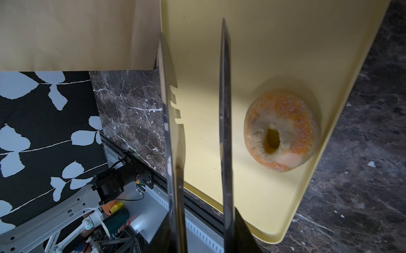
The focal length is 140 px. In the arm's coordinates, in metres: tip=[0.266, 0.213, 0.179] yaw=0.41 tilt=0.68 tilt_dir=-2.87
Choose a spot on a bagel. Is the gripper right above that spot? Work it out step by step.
Bagel: pixel (282, 131)
Where the gripper would land: (262, 141)
Offset right in the picture ≈ 0.020 m
Offset up in the picture ≈ 0.019 m
Picture right, in the arm's axes = (cos(yaw), sin(yaw)) = (cos(0.41), sin(0.41)) = (0.917, 0.399)
Picture up, in the arm's axes = (-sin(yaw), cos(yaw)) = (-0.399, 0.917)
Move = offset right · picture right + offset up · picture up = 0.020 · (0.917, 0.399) + 0.019 · (-0.399, 0.917) = (0.011, 0.025) m
New position = tip + move = (0.266, 0.213) + (0.011, 0.025) = (0.277, 0.238) m
Distance to move = √(0.011² + 0.025²) = 0.027 m
Lined up (within 0.02 m)? 0.027 ≥ 0.02, so no
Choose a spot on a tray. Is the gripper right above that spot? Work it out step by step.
Tray: pixel (251, 54)
Where the gripper would land: (262, 141)
Offset right in the picture ≈ -0.038 m
Offset up in the picture ≈ 0.101 m
Picture right, in the arm's axes = (cos(yaw), sin(yaw)) = (cos(0.41), sin(0.41)) = (0.917, 0.399)
Picture up, in the arm's axes = (-sin(yaw), cos(yaw)) = (-0.399, 0.917)
Move = offset right · picture right + offset up · picture up = -0.038 · (0.917, 0.399) + 0.101 · (-0.399, 0.917) = (-0.075, 0.077) m
New position = tip + move = (0.266, 0.213) + (-0.075, 0.077) = (0.191, 0.290) m
Distance to move = √((-0.075)² + 0.077²) = 0.107 m
Lined up (within 0.02 m)? 0.107 ≥ 0.02, so no
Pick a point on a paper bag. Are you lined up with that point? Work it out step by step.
Paper bag: pixel (77, 33)
Where the gripper would land: (262, 141)
Offset right in the picture ≈ -0.232 m
Offset up in the picture ≈ 0.126 m
Picture right, in the arm's axes = (cos(yaw), sin(yaw)) = (cos(0.41), sin(0.41)) = (0.917, 0.399)
Picture up, in the arm's axes = (-sin(yaw), cos(yaw)) = (-0.399, 0.917)
Move = offset right · picture right + offset up · picture up = -0.232 · (0.917, 0.399) + 0.126 · (-0.399, 0.917) = (-0.263, 0.023) m
New position = tip + move = (0.266, 0.213) + (-0.263, 0.023) = (0.003, 0.236) m
Distance to move = √((-0.263)² + 0.023²) = 0.264 m
Lined up (within 0.02 m)? 0.264 ≥ 0.02, so no
